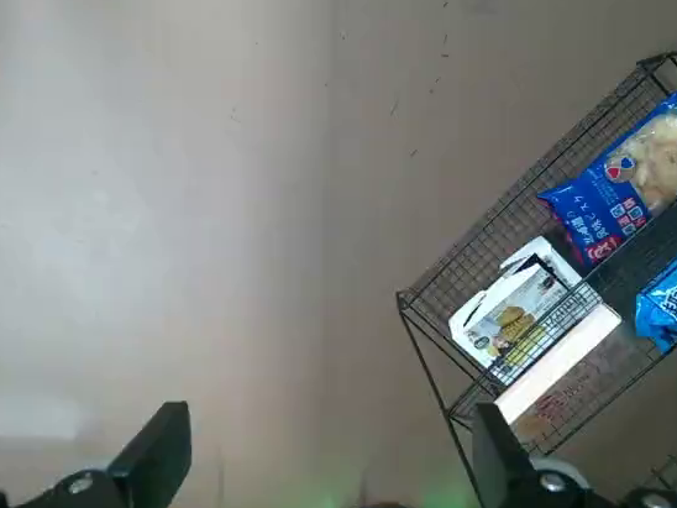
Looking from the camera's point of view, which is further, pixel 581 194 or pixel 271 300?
pixel 271 300

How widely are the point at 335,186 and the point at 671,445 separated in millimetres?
565

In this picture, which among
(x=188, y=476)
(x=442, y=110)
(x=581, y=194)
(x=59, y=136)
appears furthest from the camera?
(x=188, y=476)

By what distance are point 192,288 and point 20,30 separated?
0.37 m

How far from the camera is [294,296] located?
2.047ft

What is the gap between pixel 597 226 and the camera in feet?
1.71

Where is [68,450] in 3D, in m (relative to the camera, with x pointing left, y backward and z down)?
(0.388, -0.711, 0.282)

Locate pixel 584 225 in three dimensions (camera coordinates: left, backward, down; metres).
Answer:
(-0.277, -0.522, -0.032)

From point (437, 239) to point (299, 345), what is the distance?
0.750 ft

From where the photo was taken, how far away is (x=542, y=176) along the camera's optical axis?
55.8 centimetres

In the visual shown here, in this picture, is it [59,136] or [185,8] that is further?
[59,136]

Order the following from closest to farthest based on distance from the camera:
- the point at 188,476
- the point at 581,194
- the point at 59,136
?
the point at 581,194 → the point at 59,136 → the point at 188,476

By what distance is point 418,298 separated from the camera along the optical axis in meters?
0.61

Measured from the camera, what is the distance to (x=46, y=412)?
27.53 inches

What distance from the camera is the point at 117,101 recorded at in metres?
0.59

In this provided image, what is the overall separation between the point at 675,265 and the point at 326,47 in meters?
0.42

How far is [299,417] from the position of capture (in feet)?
2.18

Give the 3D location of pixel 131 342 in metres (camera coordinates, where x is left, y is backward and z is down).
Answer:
(0.279, -0.662, 0.120)

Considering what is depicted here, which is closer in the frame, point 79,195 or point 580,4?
point 580,4

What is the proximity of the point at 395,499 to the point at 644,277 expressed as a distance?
0.45m

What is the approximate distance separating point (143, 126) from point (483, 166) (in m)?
0.42

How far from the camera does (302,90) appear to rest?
0.56m

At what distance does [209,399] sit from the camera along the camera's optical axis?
67.0 centimetres
